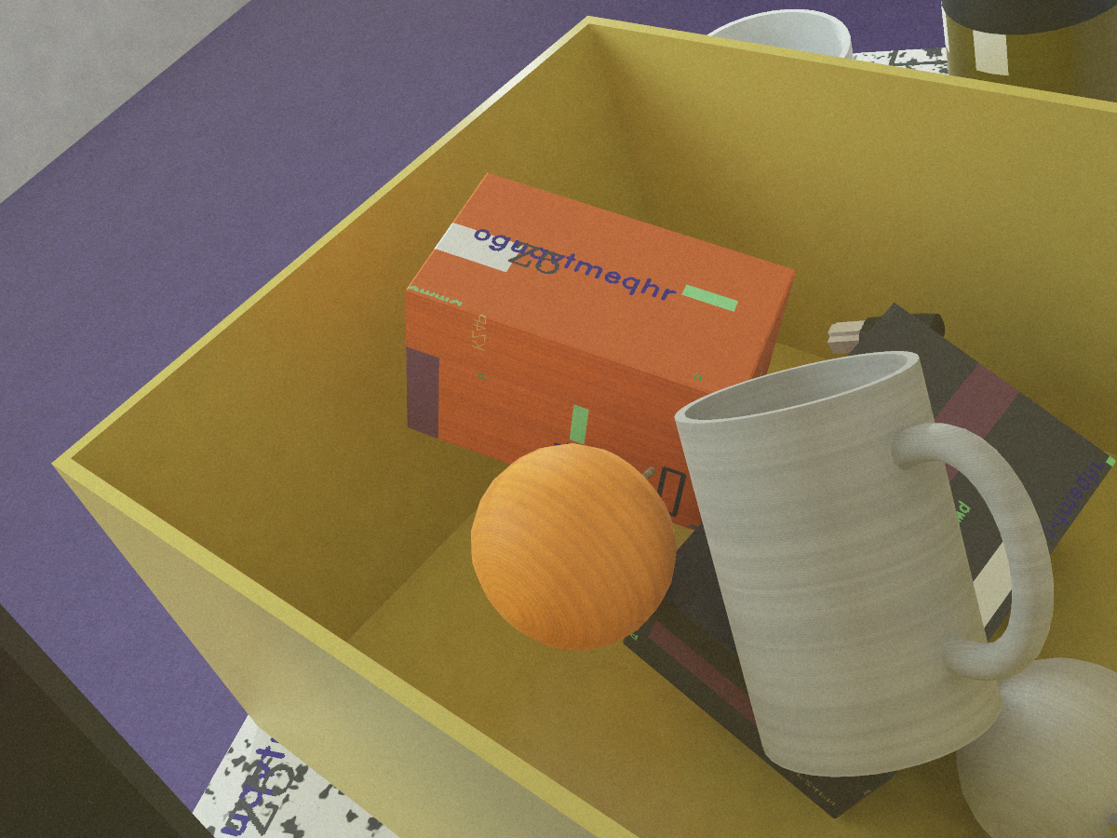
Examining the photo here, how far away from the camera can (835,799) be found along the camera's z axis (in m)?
0.46

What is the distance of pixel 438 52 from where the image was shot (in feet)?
9.27

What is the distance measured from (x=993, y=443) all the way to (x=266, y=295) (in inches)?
10.82

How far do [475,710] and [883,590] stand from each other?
0.798ft

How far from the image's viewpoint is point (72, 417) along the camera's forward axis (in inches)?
88.94

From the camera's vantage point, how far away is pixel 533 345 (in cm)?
45.9

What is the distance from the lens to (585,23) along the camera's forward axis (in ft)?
1.95

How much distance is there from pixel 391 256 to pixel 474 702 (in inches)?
7.38

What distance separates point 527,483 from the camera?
40.9cm

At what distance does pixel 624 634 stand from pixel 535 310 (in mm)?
116

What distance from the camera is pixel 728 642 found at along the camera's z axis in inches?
17.28

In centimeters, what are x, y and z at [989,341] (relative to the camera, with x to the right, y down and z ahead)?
(17.9, -3.2, 56.0)

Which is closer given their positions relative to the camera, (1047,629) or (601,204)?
(1047,629)

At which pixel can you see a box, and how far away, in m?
(581, 331), 0.456 m

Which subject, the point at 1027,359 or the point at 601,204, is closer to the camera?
the point at 1027,359

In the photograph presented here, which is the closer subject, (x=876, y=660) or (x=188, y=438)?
(x=876, y=660)

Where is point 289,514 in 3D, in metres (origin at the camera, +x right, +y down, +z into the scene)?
(-0.111, 0.039, 0.556)

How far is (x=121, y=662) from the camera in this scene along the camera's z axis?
181.6cm
